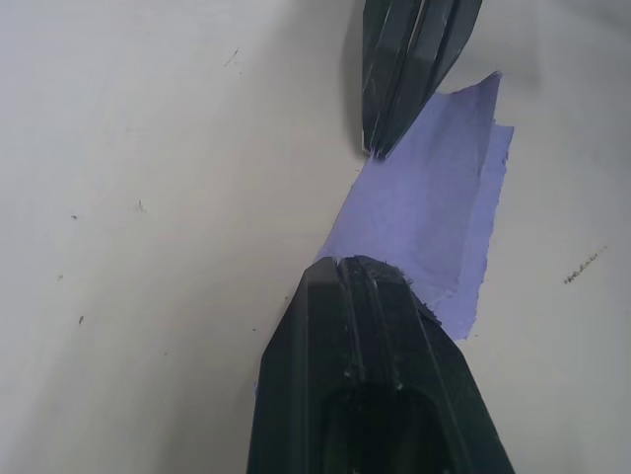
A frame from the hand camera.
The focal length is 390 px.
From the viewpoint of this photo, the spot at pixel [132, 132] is 11.8 cm away.
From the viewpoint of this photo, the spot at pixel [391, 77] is 10.6 cm away.
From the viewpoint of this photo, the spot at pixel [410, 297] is 6.9 cm away.
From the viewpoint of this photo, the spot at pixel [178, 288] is 9.7 cm away.
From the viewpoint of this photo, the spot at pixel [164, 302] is 9.5 cm away.
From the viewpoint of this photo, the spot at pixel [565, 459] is 8.7 cm away.
